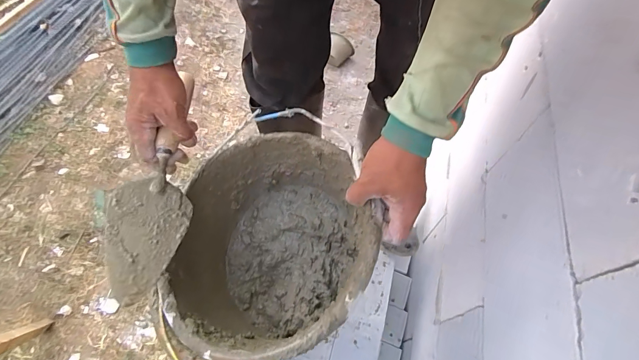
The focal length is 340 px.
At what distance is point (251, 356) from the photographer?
360mm

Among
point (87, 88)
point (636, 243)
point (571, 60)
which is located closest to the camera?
point (636, 243)

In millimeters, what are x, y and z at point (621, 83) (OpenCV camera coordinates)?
(320, -103, 363)

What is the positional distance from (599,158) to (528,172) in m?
0.142

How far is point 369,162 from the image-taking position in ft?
1.243

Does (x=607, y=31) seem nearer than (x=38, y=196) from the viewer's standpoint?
Yes

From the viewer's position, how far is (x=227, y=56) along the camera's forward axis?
251.3cm

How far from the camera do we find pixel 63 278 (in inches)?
63.52

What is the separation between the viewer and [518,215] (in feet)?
1.652

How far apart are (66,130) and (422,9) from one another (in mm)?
2277

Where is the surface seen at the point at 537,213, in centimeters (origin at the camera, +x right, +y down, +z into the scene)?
(28.9, 4.4, 45.6)

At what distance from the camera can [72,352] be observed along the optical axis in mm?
1464

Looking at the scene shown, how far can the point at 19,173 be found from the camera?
1852mm

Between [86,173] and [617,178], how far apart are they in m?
2.245

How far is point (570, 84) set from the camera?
0.452 metres

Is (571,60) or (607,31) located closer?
(607,31)

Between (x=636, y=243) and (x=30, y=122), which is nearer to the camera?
(x=636, y=243)

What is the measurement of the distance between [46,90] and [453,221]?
255.4cm

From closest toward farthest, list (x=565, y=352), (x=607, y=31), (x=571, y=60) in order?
(x=565, y=352) < (x=607, y=31) < (x=571, y=60)

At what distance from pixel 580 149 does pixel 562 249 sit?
11.7 centimetres

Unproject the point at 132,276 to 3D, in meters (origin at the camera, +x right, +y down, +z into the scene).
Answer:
(-0.191, 0.099, 0.355)

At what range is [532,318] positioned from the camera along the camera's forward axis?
0.416m

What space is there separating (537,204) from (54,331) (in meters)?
1.874
